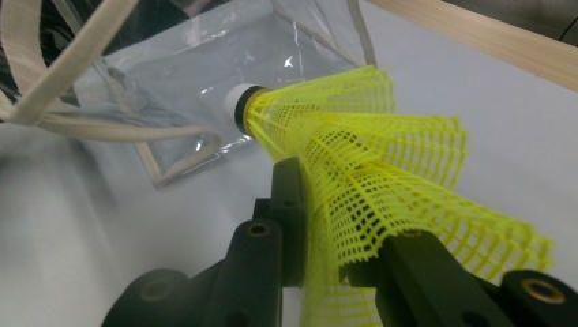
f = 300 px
Query: At what distance from the camera does the point at (116,255) appear? (in centimetres)
Result: 22.8
Query: Which is nearer to us in this shot, the point at (502,157) or the point at (255,59)?
Result: point at (502,157)
Query: distance from camera to the point at (455,67)? (in centimetres)
Result: 30.4
Query: how far away is the point at (419,48) from the camera in this shot
(in centimetres)
Result: 33.1
